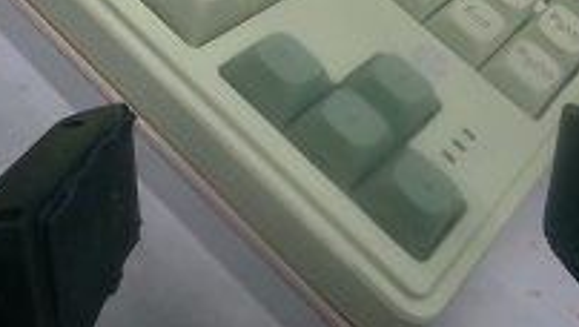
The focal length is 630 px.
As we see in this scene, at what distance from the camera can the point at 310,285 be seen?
5.16 inches

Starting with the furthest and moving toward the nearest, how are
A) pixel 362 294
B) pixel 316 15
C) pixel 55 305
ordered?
pixel 316 15, pixel 362 294, pixel 55 305

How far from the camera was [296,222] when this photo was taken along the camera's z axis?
0.407 feet

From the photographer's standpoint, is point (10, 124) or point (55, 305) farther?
point (10, 124)

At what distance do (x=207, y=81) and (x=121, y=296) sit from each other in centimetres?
4.6

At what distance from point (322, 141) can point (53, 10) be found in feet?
0.227

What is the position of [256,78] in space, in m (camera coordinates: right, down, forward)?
(-0.007, -0.018, 0.129)

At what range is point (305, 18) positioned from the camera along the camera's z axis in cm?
14.9

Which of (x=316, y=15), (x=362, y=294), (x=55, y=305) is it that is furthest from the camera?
(x=316, y=15)

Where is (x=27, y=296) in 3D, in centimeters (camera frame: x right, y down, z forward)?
(-2.7, 1.4, 6.5)

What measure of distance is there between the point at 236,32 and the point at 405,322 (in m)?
0.071

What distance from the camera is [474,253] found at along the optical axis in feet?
0.427

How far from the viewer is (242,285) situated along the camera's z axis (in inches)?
5.18

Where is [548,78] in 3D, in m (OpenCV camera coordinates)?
(0.066, -0.022, 0.157)

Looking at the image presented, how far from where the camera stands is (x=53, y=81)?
0.142 m

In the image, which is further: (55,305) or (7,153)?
(7,153)

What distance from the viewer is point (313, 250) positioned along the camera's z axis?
0.125 m

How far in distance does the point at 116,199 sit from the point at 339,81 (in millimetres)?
68

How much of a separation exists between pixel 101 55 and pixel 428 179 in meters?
0.076

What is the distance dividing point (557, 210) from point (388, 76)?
0.168 feet

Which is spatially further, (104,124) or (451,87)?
(451,87)

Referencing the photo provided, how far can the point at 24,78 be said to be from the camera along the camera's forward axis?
139 mm

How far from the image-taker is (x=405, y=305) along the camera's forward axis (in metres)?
0.120
